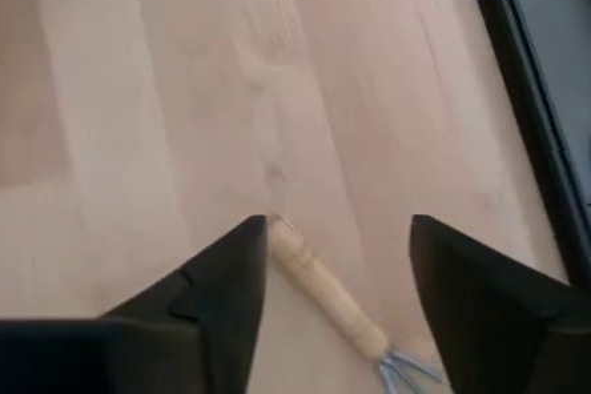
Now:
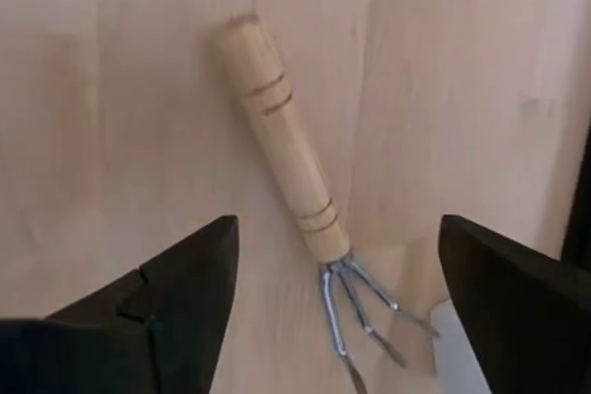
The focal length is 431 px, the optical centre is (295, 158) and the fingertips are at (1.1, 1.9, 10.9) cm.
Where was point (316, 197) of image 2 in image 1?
[352, 312]
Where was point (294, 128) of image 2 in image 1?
[323, 272]
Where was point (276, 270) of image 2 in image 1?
[344, 375]
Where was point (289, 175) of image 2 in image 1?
[329, 301]
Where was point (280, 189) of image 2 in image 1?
[326, 312]
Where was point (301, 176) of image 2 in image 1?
[337, 300]
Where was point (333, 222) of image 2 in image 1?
[370, 325]
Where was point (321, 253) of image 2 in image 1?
[370, 351]
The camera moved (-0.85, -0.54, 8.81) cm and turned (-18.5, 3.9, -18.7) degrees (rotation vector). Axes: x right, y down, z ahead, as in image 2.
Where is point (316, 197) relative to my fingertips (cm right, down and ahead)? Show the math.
Match in image 1: (352, 312)
Lens distortion: small
With the camera's turn undone = (352, 312) rotated by (18.5, -3.9, 18.7) degrees = (293, 173)
Parallax in y = 173 - 197 = -24 px
Pixels from centre = 173 - 158 = 15 px
Depth = (focal length * move down - pixels from centre * move ahead) / parallax = (431 * (-0.54) - 15 * 8.81) / (-24) = (-232.74 - 132.15) / (-24) = -364.89 / (-24) = 15.2 cm
Right of the camera = (x - centre x) * depth / focal length = (316 - 295) * 15.2 / 431 = 0.7 cm
Down from the camera = (y - centre y) * depth / focal length = (197 - 158) * 15.2 / 431 = 1.4 cm
From the fingertips = (right, down, depth) - fingertips = (0.7, 1.4, 15.2) - (1.1, 1.9, 10.9) = (-0.4, -0.5, 4.3) cm
Would the fingertips close on that exact spot? no
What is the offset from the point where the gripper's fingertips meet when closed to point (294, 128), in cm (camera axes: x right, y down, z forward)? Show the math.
Match in image 1: (323, 272)
Lens distortion: small
With the camera's turn undone = (323, 272) rotated by (18.5, -3.9, 18.7) degrees = (279, 131)
Parallax in x = 279 - 294 = -15 px
Pixels from centre = 279 - 295 = -16 px
Depth = (focal length * move right - pixels from centre * move ahead) / parallax = (431 * (-0.85) - (-16) * 8.81) / (-15) = (-366.35 - (-140.96)) / (-15) = -225.39 / (-15) = 15.0 cm
Right of the camera = (x - centre x) * depth / focal length = (294 - 295) * 15.0 / 431 = 0.0 cm
Down from the camera = (y - centre y) * depth / focal length = (128 - 158) * 15.0 / 431 = -1.0 cm
From the fingertips = (right, down, depth) - fingertips = (0.0, -1.0, 15.0) - (1.1, 1.9, 10.9) = (-1.1, -2.9, 4.1) cm
Would the fingertips close on that exact spot? no
